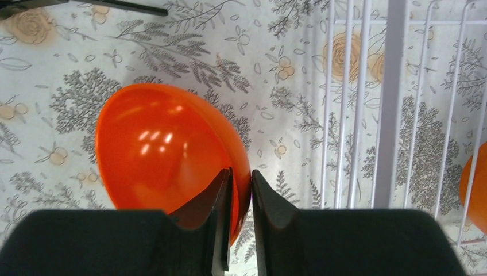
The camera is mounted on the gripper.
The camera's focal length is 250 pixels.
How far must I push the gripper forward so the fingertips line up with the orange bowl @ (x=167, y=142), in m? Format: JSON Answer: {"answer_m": 0.031}
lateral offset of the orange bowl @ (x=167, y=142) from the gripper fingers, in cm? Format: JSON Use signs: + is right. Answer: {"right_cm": -5.3}
